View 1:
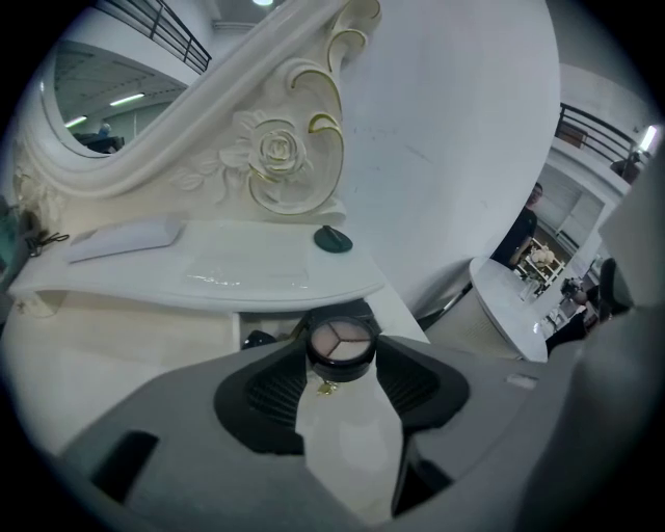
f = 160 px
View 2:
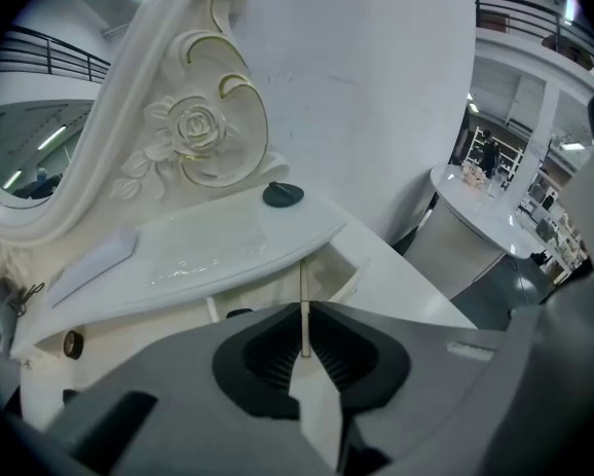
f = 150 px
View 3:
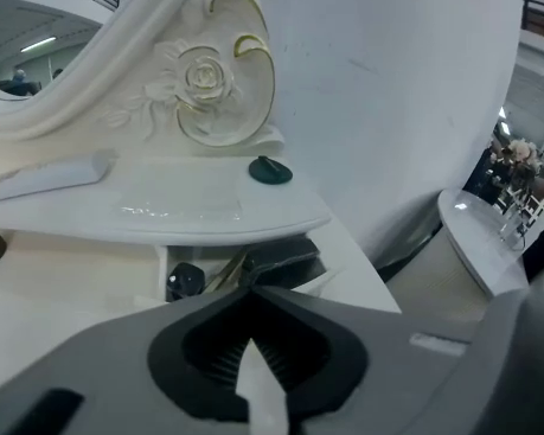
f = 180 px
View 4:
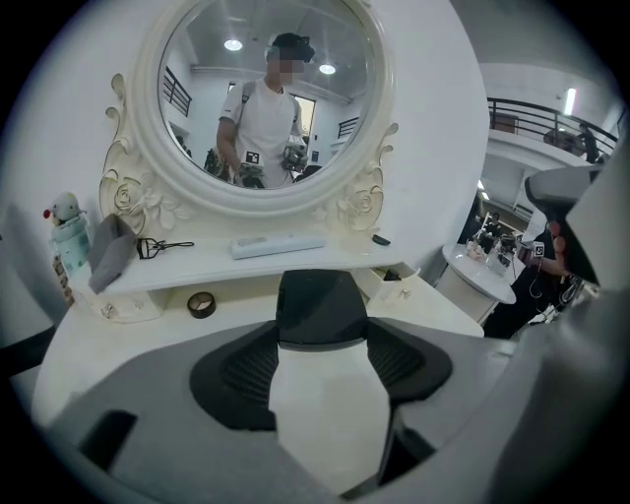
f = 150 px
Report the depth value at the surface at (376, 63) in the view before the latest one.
0.227 m.
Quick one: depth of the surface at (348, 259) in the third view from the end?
0.159 m.
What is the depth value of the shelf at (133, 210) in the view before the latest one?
0.128 m.
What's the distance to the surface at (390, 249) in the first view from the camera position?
0.404 m.
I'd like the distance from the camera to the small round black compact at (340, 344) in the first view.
0.088 m.
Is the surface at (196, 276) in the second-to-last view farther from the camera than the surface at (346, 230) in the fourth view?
Nope.
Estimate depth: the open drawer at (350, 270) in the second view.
0.155 m.
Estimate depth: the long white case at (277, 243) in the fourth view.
0.260 m.
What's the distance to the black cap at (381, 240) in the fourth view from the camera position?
0.410 m.
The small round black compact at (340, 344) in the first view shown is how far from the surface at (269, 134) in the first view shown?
0.200 m.
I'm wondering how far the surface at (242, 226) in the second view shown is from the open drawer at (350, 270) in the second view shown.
0.125 m.
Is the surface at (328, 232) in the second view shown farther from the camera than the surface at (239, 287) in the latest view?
Nope.
